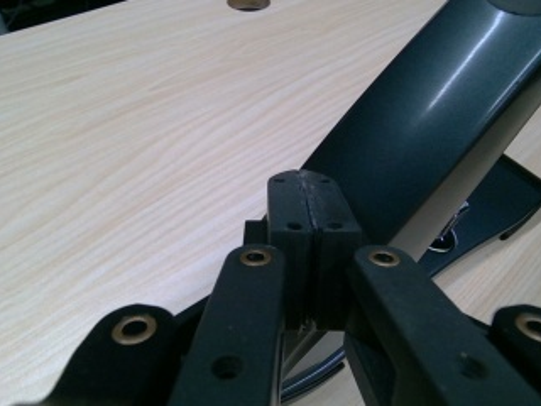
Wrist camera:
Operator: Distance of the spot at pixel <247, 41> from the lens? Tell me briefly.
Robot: Roughly 363mm.
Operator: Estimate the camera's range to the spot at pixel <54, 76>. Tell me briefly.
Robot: Estimated at 318mm.
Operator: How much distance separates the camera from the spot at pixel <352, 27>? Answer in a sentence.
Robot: The spot at pixel <352, 27> sits about 386mm away.
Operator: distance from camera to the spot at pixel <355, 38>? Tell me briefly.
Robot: 373mm.
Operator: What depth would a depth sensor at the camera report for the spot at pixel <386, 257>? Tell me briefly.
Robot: Looks like 79mm.
